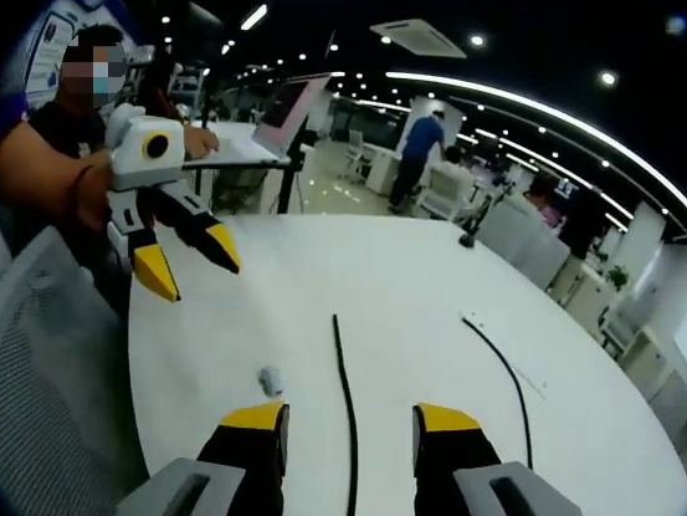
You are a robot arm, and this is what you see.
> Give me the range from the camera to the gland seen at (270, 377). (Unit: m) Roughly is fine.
Estimated at 0.28 m.
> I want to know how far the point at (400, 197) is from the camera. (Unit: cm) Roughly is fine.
I'd say 378 cm.
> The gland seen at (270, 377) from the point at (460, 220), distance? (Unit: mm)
Around 3054 mm, point to point.
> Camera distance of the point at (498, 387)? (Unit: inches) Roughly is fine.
About 14 in from the camera.
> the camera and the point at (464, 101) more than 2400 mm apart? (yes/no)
Yes.
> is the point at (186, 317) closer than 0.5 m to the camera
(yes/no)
Yes.
